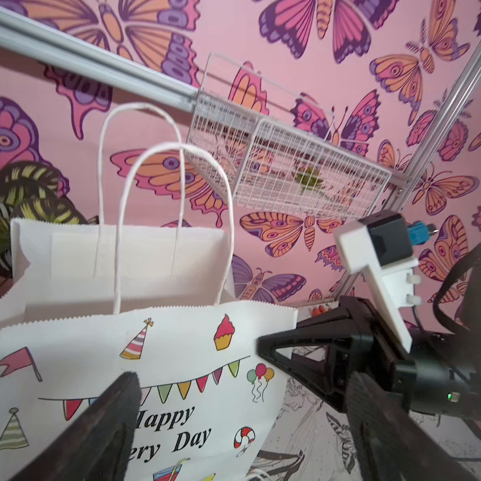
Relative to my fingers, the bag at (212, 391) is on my left.
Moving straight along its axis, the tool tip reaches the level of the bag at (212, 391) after 7.6 centimetres.
